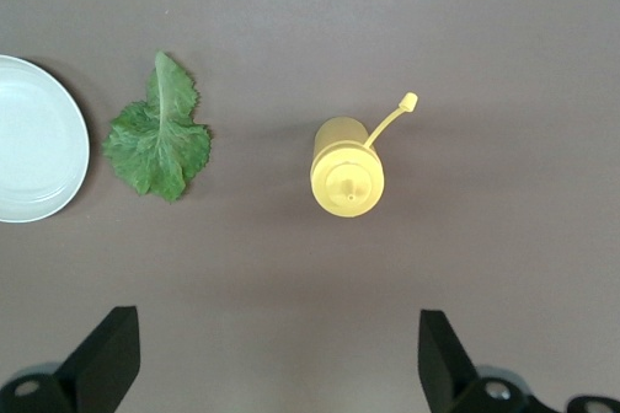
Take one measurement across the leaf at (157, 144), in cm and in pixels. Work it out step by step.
Physical span ≈ 14.1 cm
Edges: (131, 184), (195, 88)
Apparent span = √((195 - 131)² + (184 - 88)²) = 115 px
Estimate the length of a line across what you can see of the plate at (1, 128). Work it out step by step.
Physical span ≈ 20.0 cm
Edges: (4, 55), (4, 221)
Apparent span = 221 - 55 = 166 px
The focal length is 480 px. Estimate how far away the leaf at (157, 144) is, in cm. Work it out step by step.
Depth = focal length × physical span / apparent span = 480 × 14.1 / 115 = 58.9 cm
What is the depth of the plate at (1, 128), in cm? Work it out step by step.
Depth = focal length × physical span / apparent span = 480 × 20.0 / 166 = 57.8 cm
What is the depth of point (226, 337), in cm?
62.3
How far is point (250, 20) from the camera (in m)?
0.534
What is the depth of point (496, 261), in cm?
59.0
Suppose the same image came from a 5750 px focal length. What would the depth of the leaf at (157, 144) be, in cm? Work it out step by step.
Depth = focal length × physical span / apparent span = 5750 × 14.1 / 115 = 705.0 cm
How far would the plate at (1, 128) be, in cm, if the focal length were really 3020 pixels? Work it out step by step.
Depth = focal length × physical span / apparent span = 3020 × 20.0 / 166 = 363.9 cm
